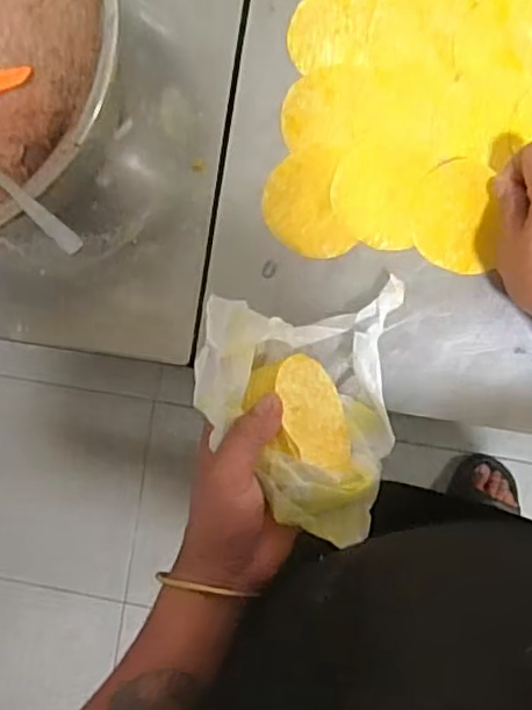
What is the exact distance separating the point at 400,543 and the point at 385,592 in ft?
0.11

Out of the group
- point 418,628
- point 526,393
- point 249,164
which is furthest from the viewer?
point 249,164

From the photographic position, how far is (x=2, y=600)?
1500mm

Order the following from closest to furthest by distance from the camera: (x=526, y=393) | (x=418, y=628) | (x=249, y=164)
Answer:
1. (x=418, y=628)
2. (x=526, y=393)
3. (x=249, y=164)

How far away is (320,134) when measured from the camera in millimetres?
563

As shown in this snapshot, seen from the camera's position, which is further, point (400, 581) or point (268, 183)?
point (268, 183)

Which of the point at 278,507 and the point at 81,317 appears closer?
the point at 278,507

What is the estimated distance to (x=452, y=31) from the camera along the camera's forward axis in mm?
552

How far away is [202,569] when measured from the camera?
17.54 inches

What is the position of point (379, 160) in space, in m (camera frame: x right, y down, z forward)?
(0.088, -0.147, 0.554)

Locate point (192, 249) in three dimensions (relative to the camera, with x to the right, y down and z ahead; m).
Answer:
(-0.057, -0.082, 0.575)

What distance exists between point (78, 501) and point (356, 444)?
1.14 m

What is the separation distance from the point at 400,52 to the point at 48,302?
340 mm

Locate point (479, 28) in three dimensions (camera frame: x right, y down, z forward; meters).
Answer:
(0.162, -0.245, 0.549)

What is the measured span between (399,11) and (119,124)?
23.4 cm

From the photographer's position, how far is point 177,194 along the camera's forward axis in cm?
58.1

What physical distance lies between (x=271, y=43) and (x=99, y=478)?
112.3 cm

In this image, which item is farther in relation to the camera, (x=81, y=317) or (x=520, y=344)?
(x=81, y=317)

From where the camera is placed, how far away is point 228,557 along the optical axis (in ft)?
1.48

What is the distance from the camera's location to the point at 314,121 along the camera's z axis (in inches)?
22.19

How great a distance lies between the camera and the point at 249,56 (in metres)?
0.58

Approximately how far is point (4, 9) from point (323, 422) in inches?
14.13

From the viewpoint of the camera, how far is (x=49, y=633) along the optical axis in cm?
154.1
